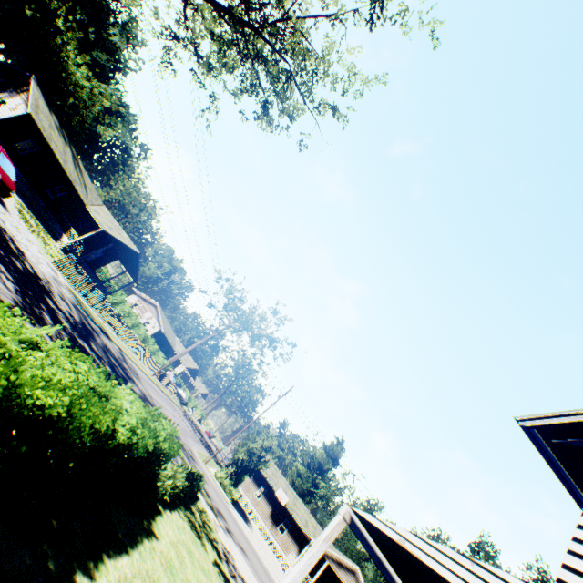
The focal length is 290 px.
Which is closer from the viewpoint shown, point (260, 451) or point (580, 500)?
point (580, 500)

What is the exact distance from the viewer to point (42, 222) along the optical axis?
98.8 feet

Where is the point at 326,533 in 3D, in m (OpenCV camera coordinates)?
(0.95, 6.56, 7.91)

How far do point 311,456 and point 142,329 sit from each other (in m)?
38.3

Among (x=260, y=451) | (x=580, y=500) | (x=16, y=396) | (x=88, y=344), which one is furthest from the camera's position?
(x=260, y=451)

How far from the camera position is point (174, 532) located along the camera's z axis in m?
9.42

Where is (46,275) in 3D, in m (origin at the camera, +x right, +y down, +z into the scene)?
(-13.12, -0.85, 15.58)

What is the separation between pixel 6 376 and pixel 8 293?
9272mm

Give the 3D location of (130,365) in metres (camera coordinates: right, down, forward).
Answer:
(-13.41, 6.19, 24.31)

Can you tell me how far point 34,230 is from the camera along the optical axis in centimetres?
2147

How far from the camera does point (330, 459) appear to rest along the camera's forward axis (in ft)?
174

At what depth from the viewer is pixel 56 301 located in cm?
1414

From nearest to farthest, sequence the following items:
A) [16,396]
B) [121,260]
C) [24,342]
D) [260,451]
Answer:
[16,396] < [24,342] < [260,451] < [121,260]

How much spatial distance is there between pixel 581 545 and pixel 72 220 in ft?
144

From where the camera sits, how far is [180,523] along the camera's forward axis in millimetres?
10602

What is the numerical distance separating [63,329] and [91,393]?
10.6m

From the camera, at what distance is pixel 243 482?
40.5m

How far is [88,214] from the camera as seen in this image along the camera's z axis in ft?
114

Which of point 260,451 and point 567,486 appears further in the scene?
point 260,451

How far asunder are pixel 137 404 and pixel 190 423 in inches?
1863

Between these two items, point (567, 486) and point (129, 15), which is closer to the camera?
point (567, 486)

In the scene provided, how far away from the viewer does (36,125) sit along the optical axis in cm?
2530

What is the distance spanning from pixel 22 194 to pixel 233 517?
36321mm
